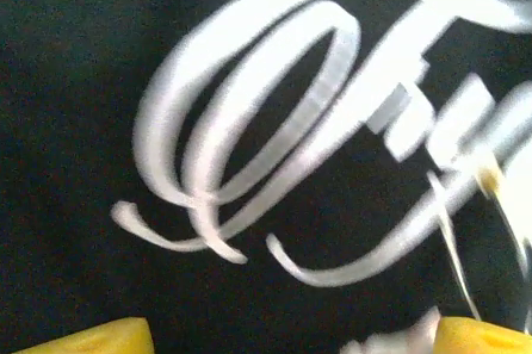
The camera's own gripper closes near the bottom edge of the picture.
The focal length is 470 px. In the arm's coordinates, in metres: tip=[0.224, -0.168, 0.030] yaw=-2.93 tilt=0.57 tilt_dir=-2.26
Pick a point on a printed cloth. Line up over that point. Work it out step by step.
Printed cloth: pixel (84, 62)
Spot straight below the gripper: (269, 319)
Gap right in the image ≈ -0.035 m
Gap up in the image ≈ 0.055 m
Image right, in the arm's axes = (cos(yaw), sin(yaw)) = (cos(-2.93), sin(-2.93)) = (-0.978, -0.210)
Image up, in the arm's axes = (-sin(yaw), cos(yaw)) = (0.210, -0.978)
Move = gap right × image right + gap up × image up = -0.035 × (-0.978, -0.210) + 0.055 × (0.210, -0.978) = (0.046, -0.046) m
New position = tip + move = (0.224, -0.168) + (0.046, -0.046) = (0.270, -0.214) m
Length of the move = √(0.046² + (-0.046)²) = 0.065 m
Lined up to begin with (within 0.02 m)? 0.065 ≥ 0.02, so no
